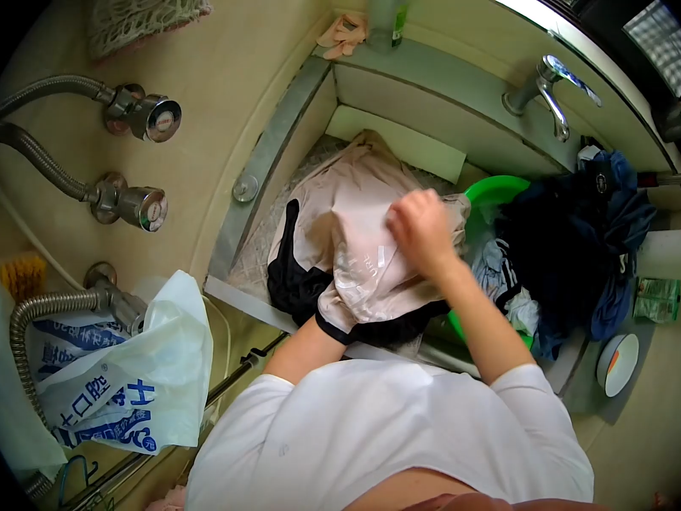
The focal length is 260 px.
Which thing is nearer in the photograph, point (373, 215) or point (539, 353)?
point (373, 215)

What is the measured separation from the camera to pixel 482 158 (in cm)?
54.7

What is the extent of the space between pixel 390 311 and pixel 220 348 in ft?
1.37

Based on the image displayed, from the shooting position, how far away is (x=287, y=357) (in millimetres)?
333

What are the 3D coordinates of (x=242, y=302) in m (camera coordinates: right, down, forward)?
(-0.162, 0.076, 0.404)

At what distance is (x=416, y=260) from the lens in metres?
0.35

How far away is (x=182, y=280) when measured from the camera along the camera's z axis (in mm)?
198

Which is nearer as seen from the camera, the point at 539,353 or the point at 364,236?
the point at 364,236

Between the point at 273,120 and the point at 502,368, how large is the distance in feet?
1.74

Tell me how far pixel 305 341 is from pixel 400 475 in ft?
0.74

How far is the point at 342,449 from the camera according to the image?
0.17 metres

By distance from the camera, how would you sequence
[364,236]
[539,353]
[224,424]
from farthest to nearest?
[539,353] → [364,236] → [224,424]

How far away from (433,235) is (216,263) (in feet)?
1.12

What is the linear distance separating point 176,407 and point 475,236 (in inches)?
24.48

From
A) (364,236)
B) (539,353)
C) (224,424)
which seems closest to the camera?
(224,424)

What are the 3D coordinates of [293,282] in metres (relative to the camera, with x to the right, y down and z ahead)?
(-0.075, 0.041, 0.409)

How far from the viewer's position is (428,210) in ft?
1.11

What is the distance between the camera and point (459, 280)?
0.33 meters

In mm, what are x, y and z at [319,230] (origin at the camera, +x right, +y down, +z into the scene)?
(-33, -40, 418)

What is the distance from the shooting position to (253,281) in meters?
0.42

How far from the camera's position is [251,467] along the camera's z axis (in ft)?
0.49

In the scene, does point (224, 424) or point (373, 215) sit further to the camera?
point (373, 215)

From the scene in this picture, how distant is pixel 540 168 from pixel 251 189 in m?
0.64
